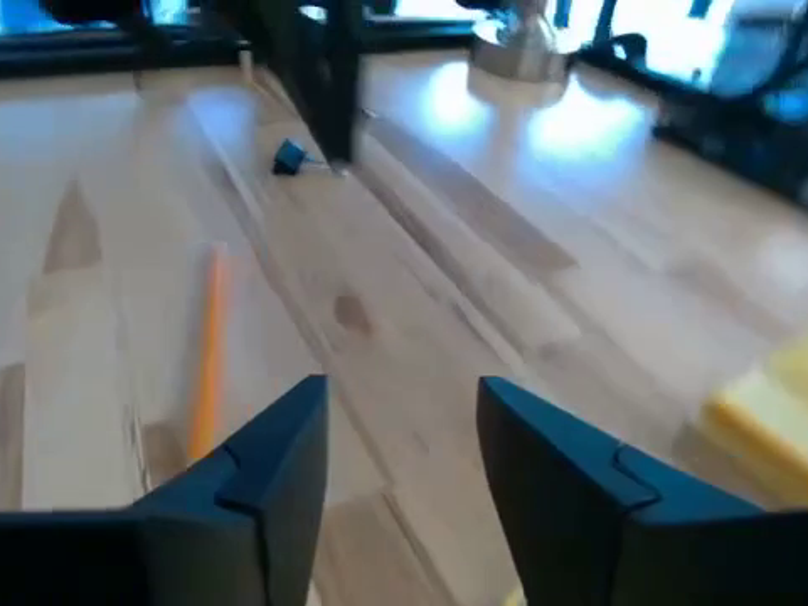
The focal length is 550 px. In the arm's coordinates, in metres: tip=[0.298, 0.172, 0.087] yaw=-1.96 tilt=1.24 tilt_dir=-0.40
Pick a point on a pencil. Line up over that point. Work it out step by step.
Pencil: at (206, 364)
Where the gripper would land: below the picture
Error right in the picture ≈ -0.079 m
Error up in the picture ≈ 0.105 m
Picture right, in the arm's axes = (cos(yaw), sin(yaw)) = (cos(-1.96), sin(-1.96)) = (-0.379, -0.925)
Picture up, in the arm's axes = (-sin(yaw), cos(yaw)) = (0.925, -0.379)
Move = error right × picture right + error up × picture up = -0.079 × (-0.379, -0.925) + 0.105 × (0.925, -0.379) = (0.127, 0.033) m
New position = tip + move = (0.298, 0.172) + (0.127, 0.033) = (0.425, 0.205) m
Length of the move = √(0.127² + 0.033²) = 0.131 m
Already lined up (within 0.02 m)? 0.131 ≥ 0.02, so no
